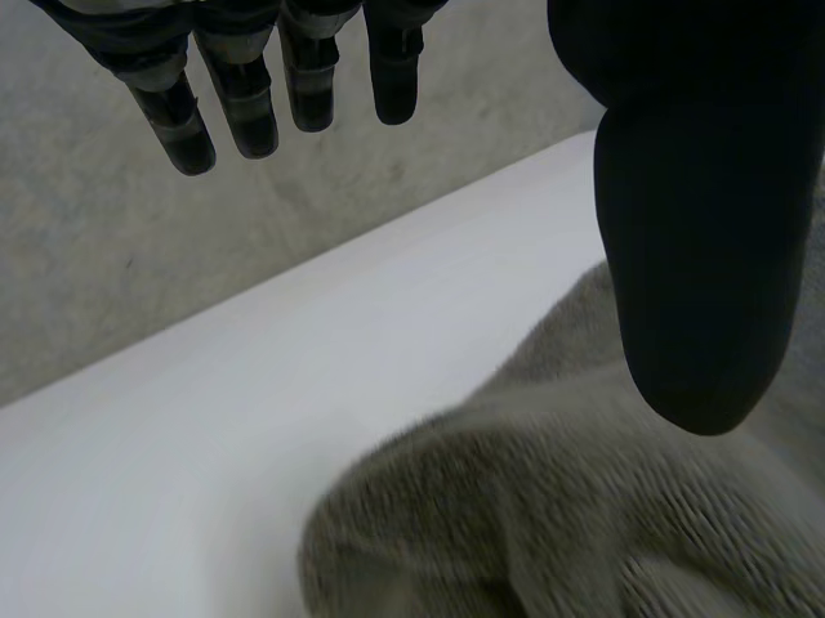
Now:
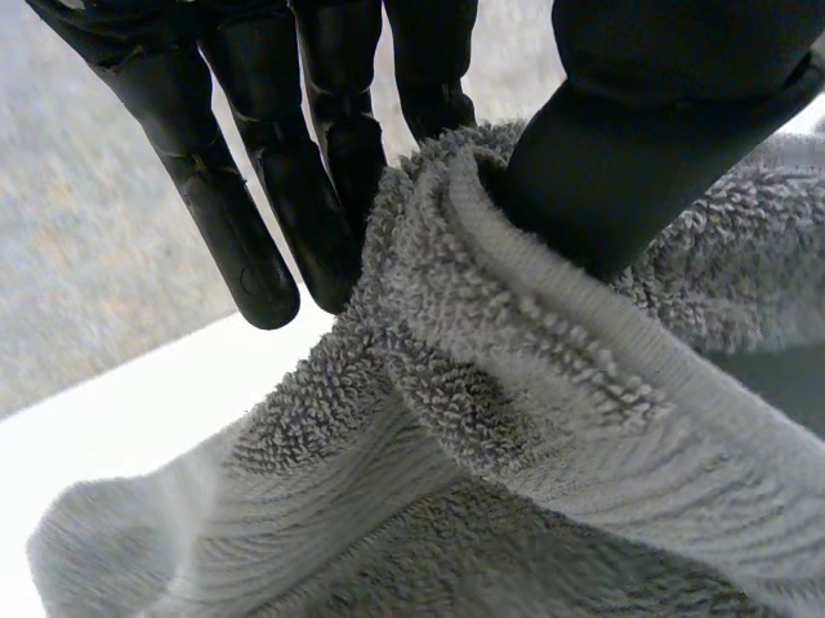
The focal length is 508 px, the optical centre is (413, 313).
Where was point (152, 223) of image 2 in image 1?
[114, 238]
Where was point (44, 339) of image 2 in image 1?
[16, 346]
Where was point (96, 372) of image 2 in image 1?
[65, 373]
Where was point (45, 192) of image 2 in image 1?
[11, 213]
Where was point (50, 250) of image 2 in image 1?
[18, 265]
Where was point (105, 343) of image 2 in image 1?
[73, 347]
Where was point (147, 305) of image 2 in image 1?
[111, 312]
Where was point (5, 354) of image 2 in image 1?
out of view
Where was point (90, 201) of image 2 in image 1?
[54, 220]
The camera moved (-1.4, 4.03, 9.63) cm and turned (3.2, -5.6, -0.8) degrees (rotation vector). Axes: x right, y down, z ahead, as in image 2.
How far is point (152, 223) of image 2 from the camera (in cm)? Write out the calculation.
In image 1: (114, 238)
Lens distortion: small
With the camera's turn undone = (114, 238) rotated by (-3.2, 5.6, 0.8) degrees = (180, 266)
Parallax in y = 266 - 223 = 43 px
Pixels from centre = 266 - 313 = -47 px
Depth = (focal length * move down - pixels from centre * move ahead) / parallax = (508 * 4.03 - (-47) * 9.63) / 43 = (2047.24 - (-452.61)) / 43 = 2499.85 / 43 = 58.1 cm
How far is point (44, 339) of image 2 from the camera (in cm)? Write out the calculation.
In image 1: (16, 346)
Lens distortion: small
With the camera's turn undone = (16, 346) rotated by (-3.2, 5.6, 0.8) degrees = (88, 367)
Parallax in x = 88 - 44 = 44 px
Pixels from centre = 88 - 413 = -325 px
Depth = (focal length * move right - pixels from centre * move ahead) / parallax = (508 * (-1.4) - (-325) * 9.63) / 44 = (-711.2 - (-3129.75)) / 44 = 2418.55 / 44 = 55.0 cm
